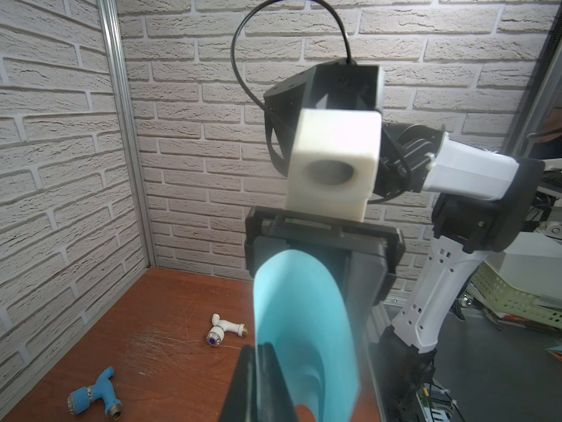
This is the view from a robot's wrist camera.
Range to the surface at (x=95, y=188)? 592 millimeters
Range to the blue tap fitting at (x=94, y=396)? 413 millimeters
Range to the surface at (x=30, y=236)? 442 millimeters
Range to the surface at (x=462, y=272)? 402 millimeters
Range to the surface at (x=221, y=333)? 564 millimeters
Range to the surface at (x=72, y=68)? 508 millimeters
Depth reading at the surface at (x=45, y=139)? 460 millimeters
